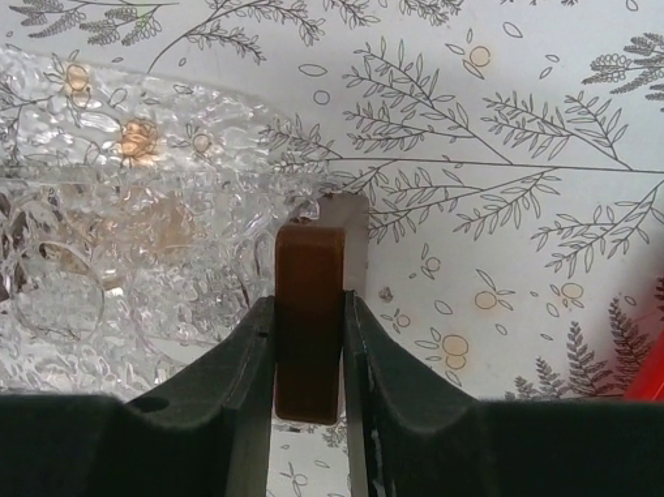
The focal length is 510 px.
Operator: The point at (401, 227) — depth?
Robot: 21.4 cm
Operator: does the tray @ (121, 200) sit further than 10 cm away from the lens
Answer yes or no.
Robot: yes
Operator: Which is at less depth: the point at (278, 308) or the point at (625, 338)?
Robot: the point at (278, 308)
Operator: How far does the camera sit from the point at (15, 390)?
Robot: 25.8 cm
Operator: What's the depth of the point at (437, 354) in this frame?
Robot: 22.6 cm
